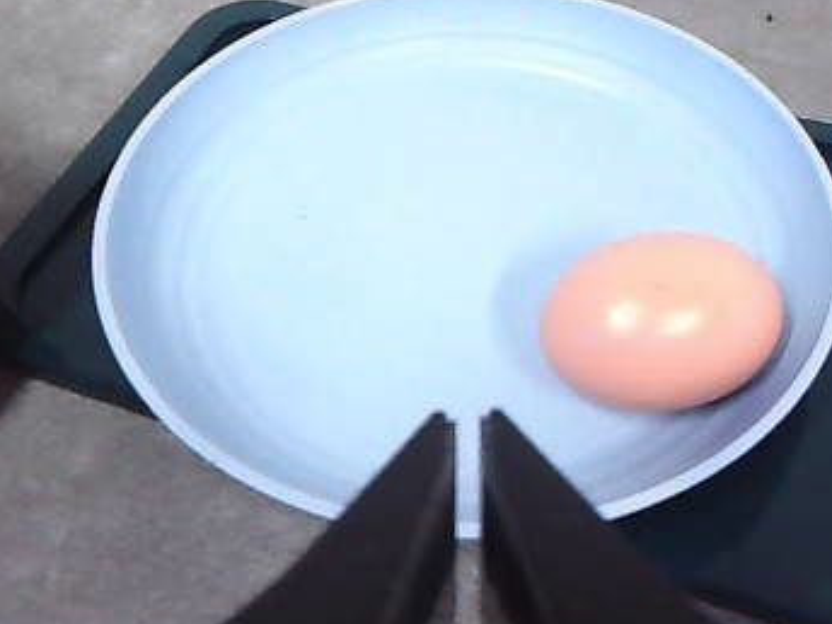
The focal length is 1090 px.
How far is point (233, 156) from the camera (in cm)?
32.9
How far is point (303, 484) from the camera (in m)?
0.245
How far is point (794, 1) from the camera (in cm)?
40.6
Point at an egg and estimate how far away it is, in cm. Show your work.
Location: (666, 318)
Endpoints: (540, 321), (782, 321)
Span in the image = 782 − 540 = 242 px
True span ≈ 5.8 cm
Depth = focal length × true span ÷ span in the image = 1090 × 5.8 ÷ 242 = 26.1 cm
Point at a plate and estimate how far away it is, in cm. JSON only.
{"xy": [337, 230], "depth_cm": 31.8}
